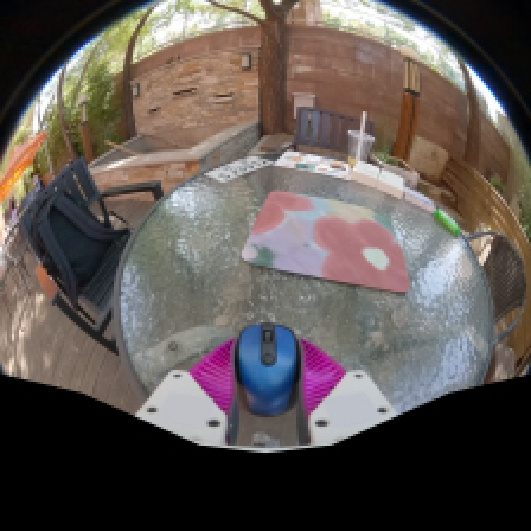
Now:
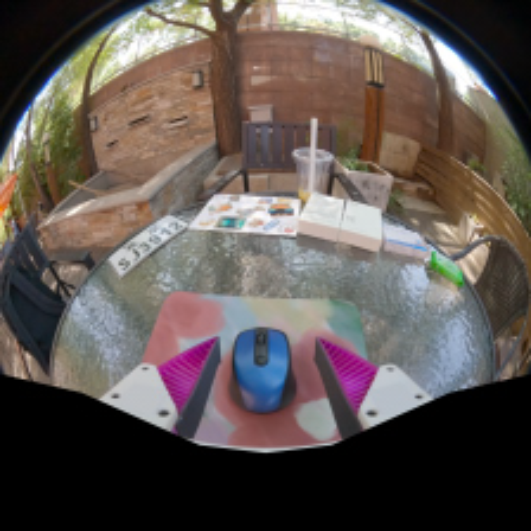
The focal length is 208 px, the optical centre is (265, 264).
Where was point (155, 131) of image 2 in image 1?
[199, 103]
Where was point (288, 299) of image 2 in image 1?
[349, 204]
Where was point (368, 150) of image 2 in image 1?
[400, 149]
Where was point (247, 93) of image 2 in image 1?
[292, 81]
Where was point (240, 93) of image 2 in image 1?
[286, 80]
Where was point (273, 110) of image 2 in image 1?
[316, 99]
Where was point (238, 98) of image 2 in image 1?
[283, 84]
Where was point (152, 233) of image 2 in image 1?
[244, 164]
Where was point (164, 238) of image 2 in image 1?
[256, 167]
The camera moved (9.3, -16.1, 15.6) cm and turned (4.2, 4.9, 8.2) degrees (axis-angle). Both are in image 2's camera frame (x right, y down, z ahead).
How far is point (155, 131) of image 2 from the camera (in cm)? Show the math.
Match in image 1: (199, 103)
Lens distortion: too large to triangulate
Estimated depth ≈ 240.2 cm
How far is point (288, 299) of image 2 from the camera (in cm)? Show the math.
Match in image 1: (349, 204)
Lens distortion: too large to triangulate
Estimated depth ≈ 26.1 cm
